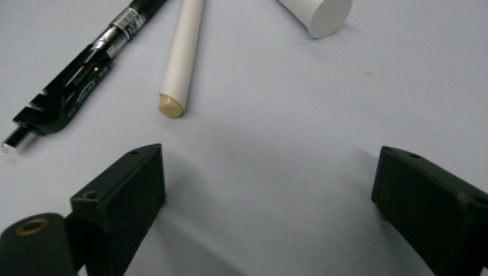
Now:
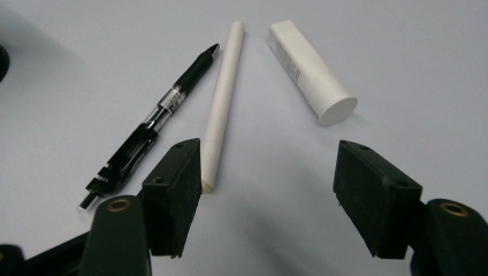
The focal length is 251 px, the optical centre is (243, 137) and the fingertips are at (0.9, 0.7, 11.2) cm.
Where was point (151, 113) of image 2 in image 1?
[103, 32]
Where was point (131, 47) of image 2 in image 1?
out of view
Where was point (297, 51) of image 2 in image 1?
out of view
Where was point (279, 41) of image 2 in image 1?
out of view
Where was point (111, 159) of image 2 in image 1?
[49, 85]
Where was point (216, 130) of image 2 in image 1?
[186, 43]
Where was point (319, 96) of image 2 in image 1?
[304, 1]
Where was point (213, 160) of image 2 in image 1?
[184, 76]
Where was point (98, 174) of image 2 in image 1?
[31, 102]
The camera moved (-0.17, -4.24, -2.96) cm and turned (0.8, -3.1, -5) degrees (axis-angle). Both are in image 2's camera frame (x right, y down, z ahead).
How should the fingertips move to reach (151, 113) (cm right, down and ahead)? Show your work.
In image 1: (103, 32)
Lens distortion: small
With the camera's turn undone = (103, 32) rotated by (-0.8, 3.1, 5) degrees = (130, 28)
Disparity in y = 28 − 113 = -85 px
Pixels from centre = 28 − 137 = -109 px
Depth = (focal length × move down − pixels from centre × move ahead) / disparity = (251 × (-4.24) − (-109) × (-2.96)) / (-85) = (-1064.24 − 322.64) / (-85) = -1386.88 / (-85) = 16.3 cm
Right of the camera = (x − centre x) × depth / focal length = (151 − 243) × 16.3 / 251 = -6.0 cm
Down from the camera = (y − centre y) × depth / focal length = (113 − 137) × 16.3 / 251 = -1.6 cm
Offset = (right, down, depth) − fingertips = (-6.0, -1.6, 16.3) − (0.9, 0.7, 11.2) = (-6.9, -2.3, 5.1) cm
Between the fingers? no
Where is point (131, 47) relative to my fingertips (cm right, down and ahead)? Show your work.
In image 1: out of view, so can't triangulate
Estimated depth ≈ 21.0 cm
Right of the camera = (x − centre x) × depth / focal length = (131 − 243) × 21.0 / 251 = -9.4 cm
Down from the camera = (y − centre y) × depth / focal length = (47 − 137) × 21.0 / 251 = -7.5 cm
Offset = (right, down, depth) − fingertips = (-9.4, -7.5, 21.0) − (0.9, 0.7, 11.2) = (-10.3, -8.2, 9.8) cm
Between the fingers? no
